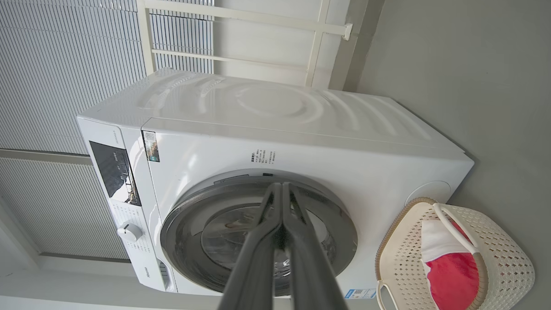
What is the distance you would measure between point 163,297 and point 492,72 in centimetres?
237.5

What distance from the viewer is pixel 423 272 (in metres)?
0.572

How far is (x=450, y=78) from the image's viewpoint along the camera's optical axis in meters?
0.604

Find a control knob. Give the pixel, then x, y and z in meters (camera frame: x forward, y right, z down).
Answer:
(129, 231), at (0.535, -0.360, 0.189)

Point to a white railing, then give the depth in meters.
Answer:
(238, 16), 1.137 meters

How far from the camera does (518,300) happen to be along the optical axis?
13.54 inches

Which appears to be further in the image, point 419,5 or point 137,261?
point 419,5

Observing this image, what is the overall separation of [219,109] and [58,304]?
7.671 ft

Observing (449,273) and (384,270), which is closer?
(449,273)

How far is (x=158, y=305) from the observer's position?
177.1 centimetres

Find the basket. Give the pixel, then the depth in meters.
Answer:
[509, 254], 0.349 meters

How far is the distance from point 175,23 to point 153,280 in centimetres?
123.3

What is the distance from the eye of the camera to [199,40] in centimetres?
127.3

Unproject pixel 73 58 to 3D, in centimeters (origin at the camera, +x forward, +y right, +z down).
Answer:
(131.7, -118.9, -57.2)

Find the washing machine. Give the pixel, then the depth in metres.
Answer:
(303, 126), 0.513 metres

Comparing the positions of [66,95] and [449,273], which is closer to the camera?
[449,273]

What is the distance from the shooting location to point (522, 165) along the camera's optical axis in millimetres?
402

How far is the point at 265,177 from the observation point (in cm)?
45.0

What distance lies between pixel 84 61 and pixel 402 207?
177.3cm

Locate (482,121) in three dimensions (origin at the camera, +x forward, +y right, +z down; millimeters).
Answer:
(499, 464, -75)

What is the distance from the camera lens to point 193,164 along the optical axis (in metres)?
0.460
